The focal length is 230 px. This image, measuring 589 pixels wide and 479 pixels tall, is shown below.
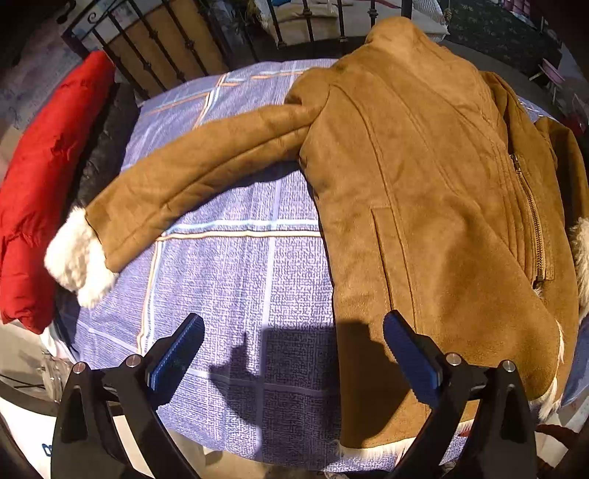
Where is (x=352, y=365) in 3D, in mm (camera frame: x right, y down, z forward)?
(45, 92, 156)

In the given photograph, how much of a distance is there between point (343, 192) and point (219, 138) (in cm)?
14.2

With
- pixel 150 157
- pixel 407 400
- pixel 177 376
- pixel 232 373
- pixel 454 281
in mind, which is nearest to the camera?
pixel 177 376

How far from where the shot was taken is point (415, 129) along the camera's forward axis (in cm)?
20.5

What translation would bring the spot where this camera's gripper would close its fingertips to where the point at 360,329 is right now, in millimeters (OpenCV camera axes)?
(52, 29, 34)

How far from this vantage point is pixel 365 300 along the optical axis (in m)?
0.17

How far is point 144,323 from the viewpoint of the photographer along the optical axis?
227 millimetres

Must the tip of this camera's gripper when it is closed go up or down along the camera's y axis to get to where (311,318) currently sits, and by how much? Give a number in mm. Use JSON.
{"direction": "down", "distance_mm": 31}

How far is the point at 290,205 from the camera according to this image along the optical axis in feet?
0.81

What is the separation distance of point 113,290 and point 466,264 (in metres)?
0.43

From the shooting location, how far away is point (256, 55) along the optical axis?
2.039 feet

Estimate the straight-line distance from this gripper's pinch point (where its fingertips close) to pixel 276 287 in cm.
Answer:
9.2

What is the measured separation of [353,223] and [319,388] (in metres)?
0.15

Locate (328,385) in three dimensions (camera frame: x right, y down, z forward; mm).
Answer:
(31, 126, 179)

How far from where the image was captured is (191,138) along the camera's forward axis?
21.7cm

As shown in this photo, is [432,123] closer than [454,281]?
No

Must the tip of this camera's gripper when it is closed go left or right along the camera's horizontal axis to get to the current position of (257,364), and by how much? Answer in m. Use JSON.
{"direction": "left", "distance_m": 0.035}

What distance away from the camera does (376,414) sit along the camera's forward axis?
13.6 cm

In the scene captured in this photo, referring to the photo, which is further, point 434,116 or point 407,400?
point 434,116

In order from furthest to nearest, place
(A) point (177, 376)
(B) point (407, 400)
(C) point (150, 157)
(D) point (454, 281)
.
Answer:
(C) point (150, 157) → (D) point (454, 281) → (B) point (407, 400) → (A) point (177, 376)

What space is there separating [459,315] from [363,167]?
166 mm

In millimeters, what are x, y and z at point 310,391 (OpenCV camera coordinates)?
(15, 132, 179)

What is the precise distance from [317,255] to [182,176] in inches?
6.95

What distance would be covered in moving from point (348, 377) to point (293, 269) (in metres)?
0.12

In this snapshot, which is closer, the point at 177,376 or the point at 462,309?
the point at 177,376

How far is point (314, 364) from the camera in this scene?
188 mm

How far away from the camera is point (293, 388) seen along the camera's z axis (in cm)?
18.3
